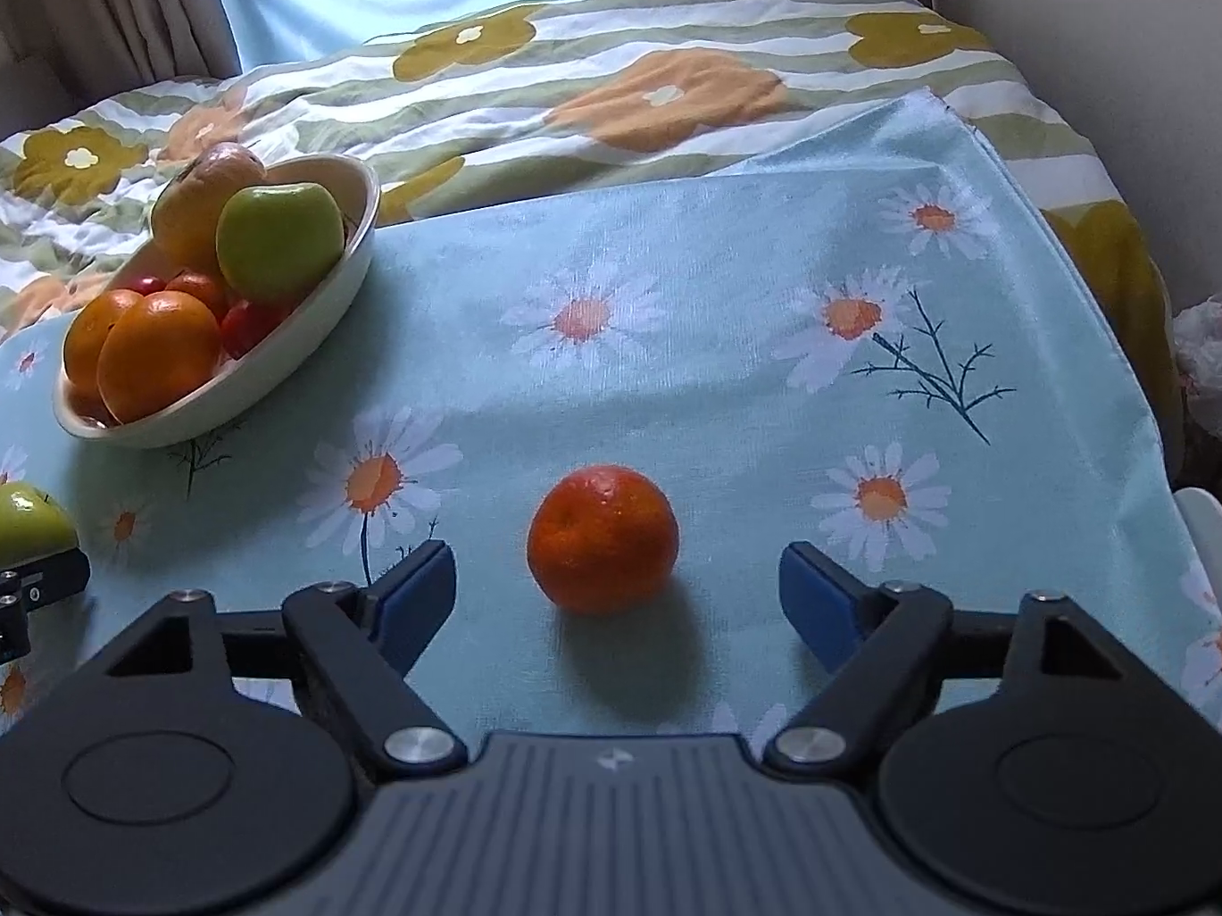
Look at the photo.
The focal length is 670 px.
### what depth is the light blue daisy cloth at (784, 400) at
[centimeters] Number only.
20.5

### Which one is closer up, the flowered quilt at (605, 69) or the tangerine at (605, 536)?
tangerine

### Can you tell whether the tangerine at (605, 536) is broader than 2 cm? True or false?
true

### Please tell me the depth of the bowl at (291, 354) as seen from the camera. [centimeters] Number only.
23.6

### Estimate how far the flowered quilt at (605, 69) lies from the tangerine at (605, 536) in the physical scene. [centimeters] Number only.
82.4

